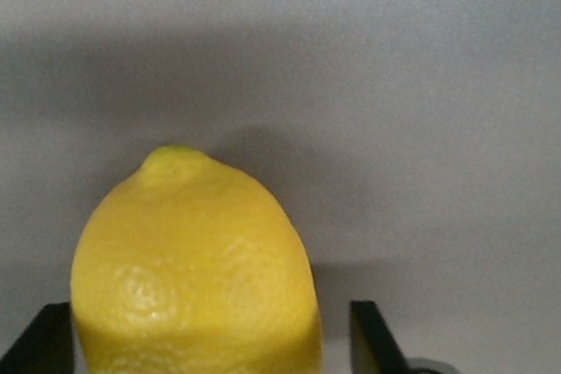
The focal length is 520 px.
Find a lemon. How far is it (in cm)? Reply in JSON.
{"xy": [195, 309], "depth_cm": 12.2}
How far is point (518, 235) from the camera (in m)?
0.17
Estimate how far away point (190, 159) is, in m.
0.15
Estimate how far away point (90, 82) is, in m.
0.16
